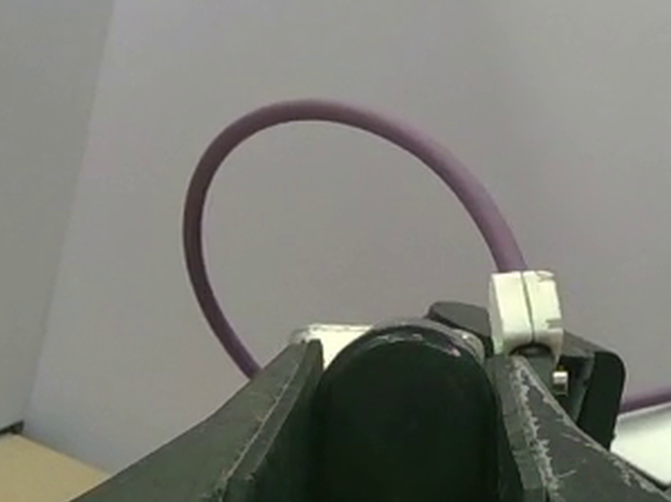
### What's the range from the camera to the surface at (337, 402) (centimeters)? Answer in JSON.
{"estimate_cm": 12.3}

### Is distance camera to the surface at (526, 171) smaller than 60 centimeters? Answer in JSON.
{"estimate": false}

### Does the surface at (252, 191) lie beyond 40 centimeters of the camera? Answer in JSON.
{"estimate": true}

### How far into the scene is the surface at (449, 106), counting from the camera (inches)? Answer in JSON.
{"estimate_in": 32.5}

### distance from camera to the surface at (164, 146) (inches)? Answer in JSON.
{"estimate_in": 37.9}

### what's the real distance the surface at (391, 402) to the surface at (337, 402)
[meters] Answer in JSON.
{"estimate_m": 0.007}

